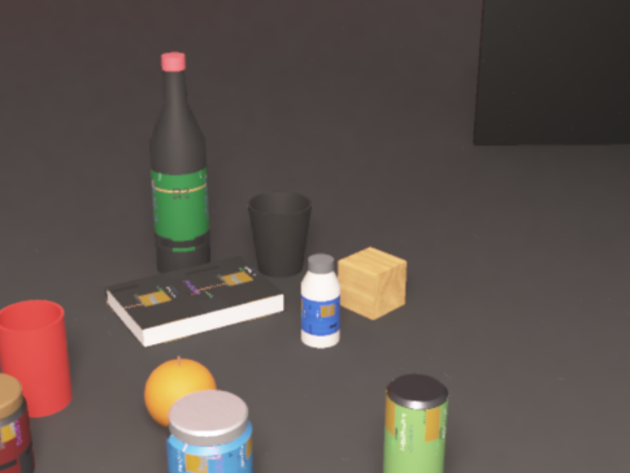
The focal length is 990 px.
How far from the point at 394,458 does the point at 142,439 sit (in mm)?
285

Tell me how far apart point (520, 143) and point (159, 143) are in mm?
843

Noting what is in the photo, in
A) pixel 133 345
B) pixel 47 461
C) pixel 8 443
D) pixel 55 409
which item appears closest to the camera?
pixel 8 443

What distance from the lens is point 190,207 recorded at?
4.315ft

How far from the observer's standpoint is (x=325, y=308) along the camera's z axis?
116.1cm

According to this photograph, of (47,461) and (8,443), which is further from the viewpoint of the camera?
(47,461)

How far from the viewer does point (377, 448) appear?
0.997 meters

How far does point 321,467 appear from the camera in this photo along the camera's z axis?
96.8cm

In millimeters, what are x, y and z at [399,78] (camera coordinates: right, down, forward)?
(200, -376, 2355)

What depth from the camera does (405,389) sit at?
850 millimetres

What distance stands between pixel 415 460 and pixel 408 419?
0.041 meters

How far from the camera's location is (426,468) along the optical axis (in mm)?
855

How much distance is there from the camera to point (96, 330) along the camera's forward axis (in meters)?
1.214

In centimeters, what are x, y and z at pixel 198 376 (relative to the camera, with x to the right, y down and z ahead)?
(-11.9, 14.2, 100.0)

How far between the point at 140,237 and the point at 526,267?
1.857 feet

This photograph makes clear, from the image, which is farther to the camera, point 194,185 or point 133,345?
point 194,185

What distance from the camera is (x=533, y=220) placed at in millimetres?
1549
